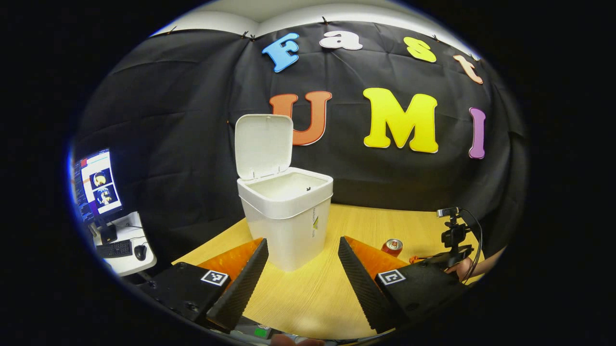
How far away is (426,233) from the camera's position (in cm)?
48.7

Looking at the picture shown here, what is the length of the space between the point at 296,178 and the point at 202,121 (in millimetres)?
614

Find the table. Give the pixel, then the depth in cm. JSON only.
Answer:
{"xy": [313, 292], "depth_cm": 28.1}

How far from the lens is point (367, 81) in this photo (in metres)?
0.498

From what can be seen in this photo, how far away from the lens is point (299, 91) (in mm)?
619

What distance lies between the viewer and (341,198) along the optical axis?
0.737 metres

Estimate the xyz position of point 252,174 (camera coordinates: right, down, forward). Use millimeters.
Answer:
(-140, -10, 383)

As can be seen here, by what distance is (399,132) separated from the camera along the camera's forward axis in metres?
0.514

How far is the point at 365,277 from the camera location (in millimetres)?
72

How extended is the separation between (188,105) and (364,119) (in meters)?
0.838

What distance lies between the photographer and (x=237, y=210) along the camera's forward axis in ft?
2.855

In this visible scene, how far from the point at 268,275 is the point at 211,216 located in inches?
23.82

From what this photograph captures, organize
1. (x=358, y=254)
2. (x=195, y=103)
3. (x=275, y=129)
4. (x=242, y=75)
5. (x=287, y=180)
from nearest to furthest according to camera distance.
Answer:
(x=358, y=254), (x=275, y=129), (x=287, y=180), (x=195, y=103), (x=242, y=75)

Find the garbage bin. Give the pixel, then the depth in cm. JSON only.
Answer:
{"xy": [288, 218], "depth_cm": 27.7}

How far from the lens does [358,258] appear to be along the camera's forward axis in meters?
0.097

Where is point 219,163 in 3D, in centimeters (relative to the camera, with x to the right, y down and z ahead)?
(-47.3, -8.8, 74.0)

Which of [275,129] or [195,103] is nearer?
[275,129]

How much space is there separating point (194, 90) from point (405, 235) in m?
1.262
